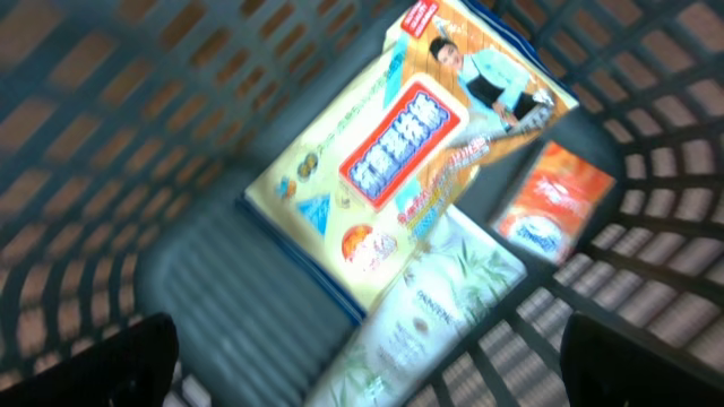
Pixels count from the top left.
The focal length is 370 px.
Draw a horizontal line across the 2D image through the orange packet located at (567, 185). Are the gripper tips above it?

No.

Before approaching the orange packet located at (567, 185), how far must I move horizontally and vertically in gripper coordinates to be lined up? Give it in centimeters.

14.3 cm right; 2.9 cm down.

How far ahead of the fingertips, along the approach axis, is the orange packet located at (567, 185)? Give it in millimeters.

165 mm.

